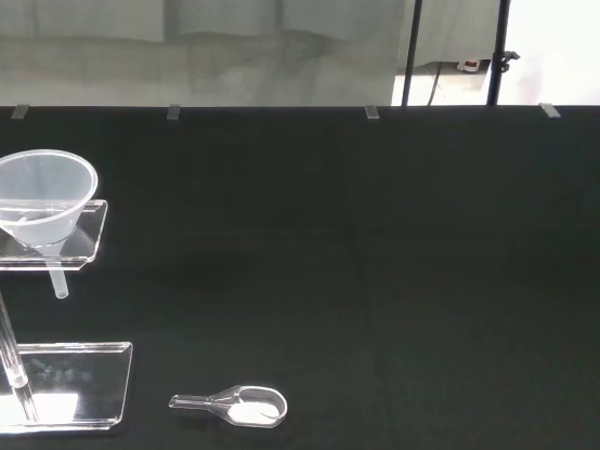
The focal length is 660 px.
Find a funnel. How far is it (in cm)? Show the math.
Location: (33, 194)
Edges: (17, 239), (91, 167)
Size in the image = √((91 − 17)² + (239 − 167)²) = 103 px
True size ≈ 7.6 cm
Distance = focal length × true size ÷ size in the image = 660 × 7.6 ÷ 103 = 48.7 cm
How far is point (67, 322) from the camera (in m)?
0.688
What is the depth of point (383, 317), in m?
0.701
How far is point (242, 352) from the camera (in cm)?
66.1
